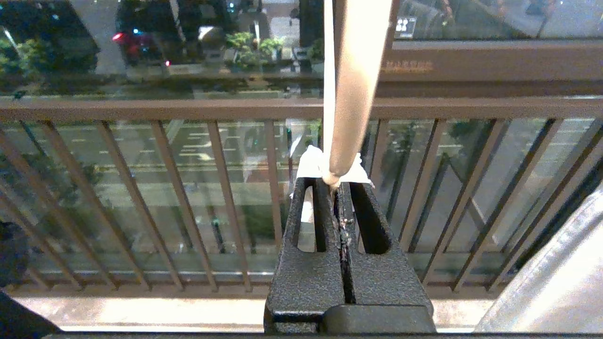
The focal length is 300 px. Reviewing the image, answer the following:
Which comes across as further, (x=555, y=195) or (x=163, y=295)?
(x=163, y=295)

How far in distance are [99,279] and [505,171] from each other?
136.5cm

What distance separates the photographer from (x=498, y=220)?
0.816 metres

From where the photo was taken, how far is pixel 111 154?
0.765 m

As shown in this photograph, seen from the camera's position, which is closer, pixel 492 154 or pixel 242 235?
pixel 492 154

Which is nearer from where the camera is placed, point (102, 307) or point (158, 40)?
point (158, 40)

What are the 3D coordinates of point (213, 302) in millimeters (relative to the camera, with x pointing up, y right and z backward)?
(-471, -315, -1108)

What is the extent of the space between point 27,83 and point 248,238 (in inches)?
25.54

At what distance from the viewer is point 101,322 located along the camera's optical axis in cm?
109.8

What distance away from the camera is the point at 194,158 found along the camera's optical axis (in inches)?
30.54

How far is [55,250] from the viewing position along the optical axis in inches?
41.50

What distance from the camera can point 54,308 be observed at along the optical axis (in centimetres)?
112.2

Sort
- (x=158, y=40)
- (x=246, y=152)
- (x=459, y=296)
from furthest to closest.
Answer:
(x=459, y=296), (x=246, y=152), (x=158, y=40)

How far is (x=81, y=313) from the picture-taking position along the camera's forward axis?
111.3 centimetres

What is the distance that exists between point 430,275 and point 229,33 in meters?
0.916

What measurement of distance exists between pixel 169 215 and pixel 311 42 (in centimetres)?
67.6

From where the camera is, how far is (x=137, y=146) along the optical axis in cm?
76.6

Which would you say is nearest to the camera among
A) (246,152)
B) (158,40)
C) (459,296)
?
(158,40)

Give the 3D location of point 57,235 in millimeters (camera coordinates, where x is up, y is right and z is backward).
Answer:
(-207, -800, -1006)

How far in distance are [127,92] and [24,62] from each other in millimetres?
190

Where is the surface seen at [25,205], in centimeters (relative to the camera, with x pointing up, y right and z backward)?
(-9.8, -82.5, -91.8)

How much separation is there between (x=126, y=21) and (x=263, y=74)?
247 mm

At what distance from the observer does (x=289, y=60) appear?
1.823 ft
